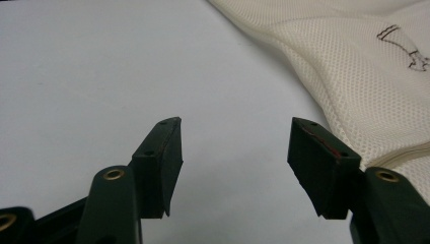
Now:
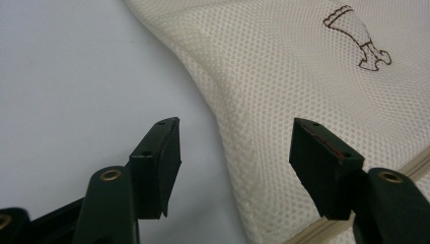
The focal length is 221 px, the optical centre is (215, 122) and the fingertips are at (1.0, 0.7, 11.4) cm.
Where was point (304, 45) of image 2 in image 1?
[367, 50]
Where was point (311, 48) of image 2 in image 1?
[370, 51]
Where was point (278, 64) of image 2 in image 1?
[352, 60]
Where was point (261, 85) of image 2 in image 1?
[345, 73]
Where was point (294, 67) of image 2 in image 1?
[364, 63]
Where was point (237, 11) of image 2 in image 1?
[320, 23]
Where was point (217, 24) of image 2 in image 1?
[308, 31]
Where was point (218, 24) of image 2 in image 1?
[308, 31]
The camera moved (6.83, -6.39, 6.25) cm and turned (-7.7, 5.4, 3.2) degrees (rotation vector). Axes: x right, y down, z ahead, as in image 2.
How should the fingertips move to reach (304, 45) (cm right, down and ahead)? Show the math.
Same point in image 1: (367, 50)
Lens distortion: small
Corrected for the turn = (367, 50) rotated by (7.7, -5.4, -3.2) degrees = (340, 13)
Disparity in x = 340 - 304 = 36 px
Pixels from centre = 340 - 215 = 125 px
Depth = (focal length * move right - pixels from centre * move ahead) / disparity = (221 * 6.83 - 125 * 6.25) / 36 = (1509.43 - 781.25) / 36 = 728.18 / 36 = 20.2 cm
Right of the camera ~ 8.3 cm
Down from the camera ~ -7.1 cm
Offset = (right, down, depth) - fingertips = (8.3, -7.1, 20.2) - (1.0, 0.7, 11.4) = (7.3, -7.8, 8.8) cm
Between the fingers? no
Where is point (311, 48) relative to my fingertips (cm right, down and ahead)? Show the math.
Same point in image 1: (370, 51)
Lens distortion: small
Corrected for the turn = (370, 51) rotated by (7.7, -5.4, -3.2) degrees = (343, 14)
Disparity in y = 14 - 48 = -34 px
Pixels from centre = 14 - 122 = -108 px
Depth = (focal length * move down - pixels from centre * move ahead) / disparity = (221 * (-6.39) - (-108) * 6.25) / (-34) = (-1412.19 - (-675)) / (-34) = -737.19 / (-34) = 21.7 cm
Right of the camera = (x - centre x) * depth / focal length = (311 - 215) * 21.7 / 221 = 9.4 cm
Down from the camera = (y - centre y) * depth / focal length = (48 - 122) * 21.7 / 221 = -7.3 cm
Offset = (right, down, depth) - fingertips = (9.4, -7.3, 21.7) - (1.0, 0.7, 11.4) = (8.4, -8.0, 10.3) cm
Between the fingers? no
